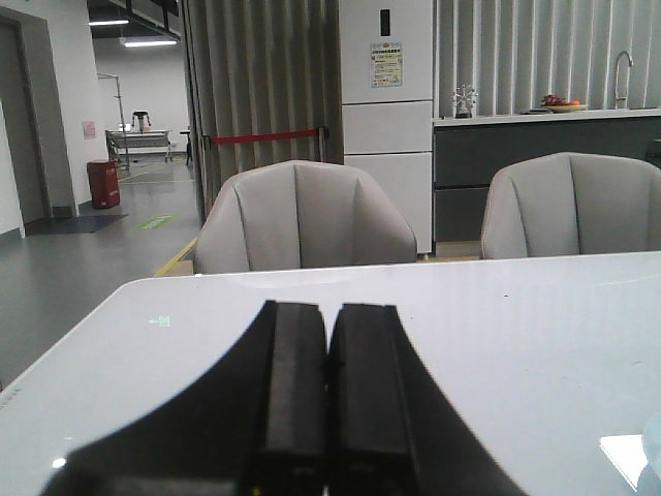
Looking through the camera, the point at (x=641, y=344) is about 58.6 cm away.
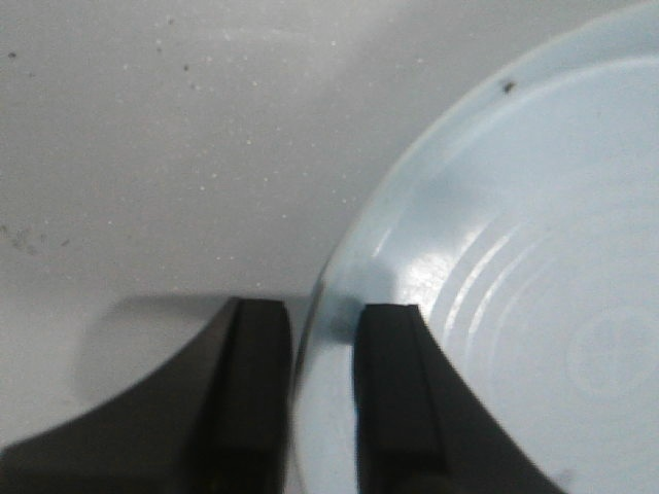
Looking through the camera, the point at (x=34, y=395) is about 12.8 cm away.
